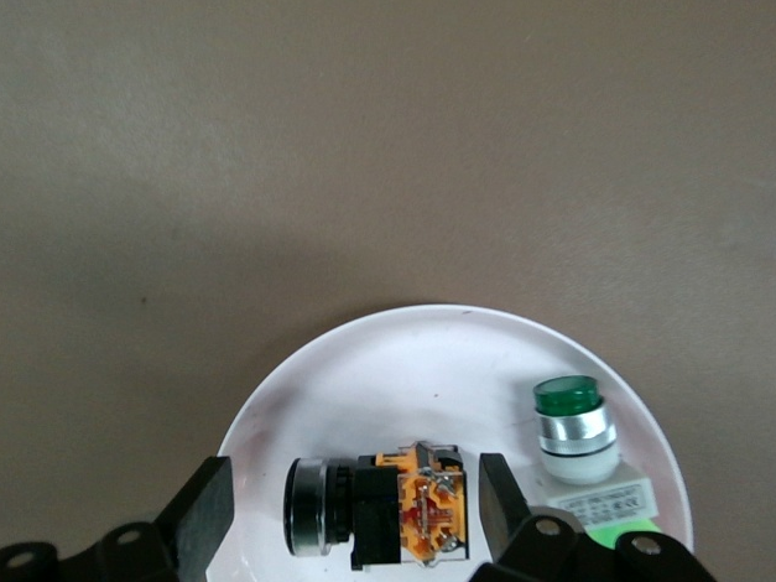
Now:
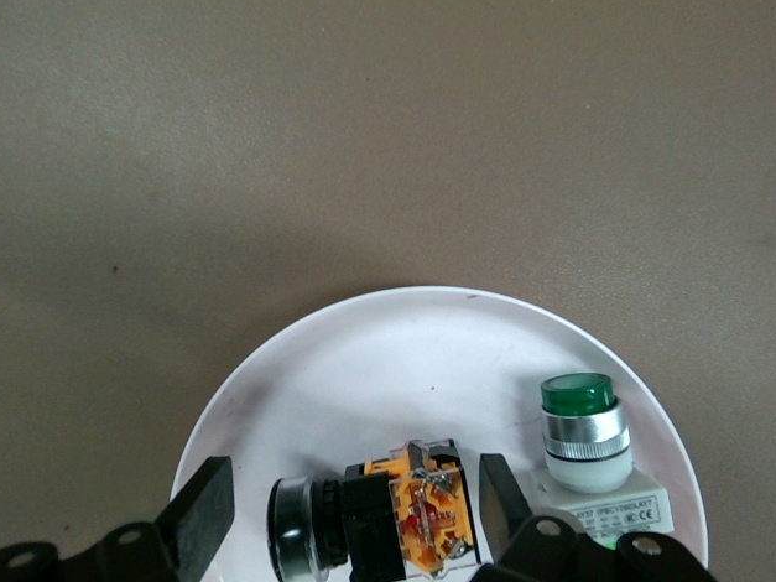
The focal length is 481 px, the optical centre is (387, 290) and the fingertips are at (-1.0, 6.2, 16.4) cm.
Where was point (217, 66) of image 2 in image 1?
[226, 112]
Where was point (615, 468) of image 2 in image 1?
[603, 461]
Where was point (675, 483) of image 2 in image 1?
[658, 472]
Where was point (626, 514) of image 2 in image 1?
[614, 502]
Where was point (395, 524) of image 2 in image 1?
[398, 514]
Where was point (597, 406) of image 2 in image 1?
[584, 406]
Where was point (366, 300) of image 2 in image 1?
[372, 319]
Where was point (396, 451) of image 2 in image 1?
[405, 448]
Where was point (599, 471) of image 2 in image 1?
[589, 464]
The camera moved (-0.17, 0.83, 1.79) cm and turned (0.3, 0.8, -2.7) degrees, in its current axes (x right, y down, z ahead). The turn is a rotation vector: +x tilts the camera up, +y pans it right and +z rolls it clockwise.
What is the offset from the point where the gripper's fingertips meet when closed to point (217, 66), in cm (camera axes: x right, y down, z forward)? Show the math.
Same point in image 1: (226, 112)
Lens distortion: small
Corrected for the turn = (226, 112) rotated by (-0.3, -0.8, 2.7) degrees = (227, 106)
Disparity in y = 106 - 66 = 40 px
Pixels from centre = 106 - 290 = -184 px
Depth = (focal length × move down - pixels from centre × move ahead) / disparity = (481 × 0.83 - (-184) × 1.79) / 40 = (399.23 - (-329.36)) / 40 = 728.59 / 40 = 18.2 cm
Right of the camera = (x - centre x) × depth / focal length = (217 - 387) × 18.2 / 481 = -6.4 cm
Down from the camera = (y - centre y) × depth / focal length = (66 - 290) × 18.2 / 481 = -8.5 cm
From the fingertips = (right, down, depth) - fingertips = (-6.4, -8.5, 18.2) - (-1.0, 6.2, 16.4) = (-5.4, -14.7, 1.8) cm
Between the fingers? no
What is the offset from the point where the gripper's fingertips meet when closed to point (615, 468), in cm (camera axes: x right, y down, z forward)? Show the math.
Same point in image 1: (603, 461)
Lens distortion: small
Corrected for the turn = (603, 461) rotated by (-0.3, -0.8, 2.7) degrees = (587, 473)
Disparity in x = 587 - 615 = -28 px
Pixels from centre = 587 - 387 = 200 px
Depth = (focal length × move right - pixels from centre × move ahead) / disparity = (481 × (-0.17) - 200 × 1.79) / (-28) = (-81.77 - 358) / (-28) = -439.77 / (-28) = 15.7 cm
Right of the camera = (x - centre x) × depth / focal length = (615 - 387) × 15.7 / 481 = 7.4 cm
Down from the camera = (y - centre y) × depth / focal length = (468 - 290) × 15.7 / 481 = 5.8 cm
From the fingertips = (right, down, depth) - fingertips = (7.4, 5.8, 15.7) - (-1.0, 6.2, 16.4) = (8.4, -0.4, -0.7) cm
Between the fingers? no
